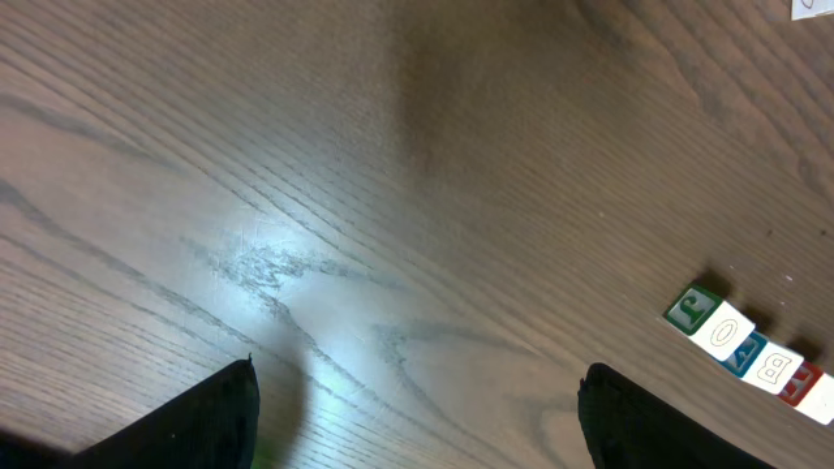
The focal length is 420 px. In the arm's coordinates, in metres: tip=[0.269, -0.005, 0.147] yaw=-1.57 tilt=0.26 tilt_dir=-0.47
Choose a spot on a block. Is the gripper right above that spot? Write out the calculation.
Block: at (701, 314)
Spot straight below the gripper: (387, 231)
Gap right in the picture ≈ 0.189 m
Gap up in the picture ≈ -0.049 m
Picture right, in the arm's axes = (cos(yaw), sin(yaw)) = (cos(-1.57), sin(-1.57)) = (0.001, -1.000)
Picture up, in the arm's axes = (-sin(yaw), cos(yaw)) = (1.000, 0.001)
Move = gap right · picture right + gap up · picture up = 0.189 · (0.001, -1.000) + (-0.049) · (1.000, 0.001) = (-0.049, -0.189) m
Goal = tip + move = (0.269, -0.005) + (-0.049, -0.189) = (0.220, -0.194) m
Distance to move = √((-0.049)² + (-0.189)²) = 0.195 m
Lined up (within 0.02 m)? 0.195 ≥ 0.02, so no
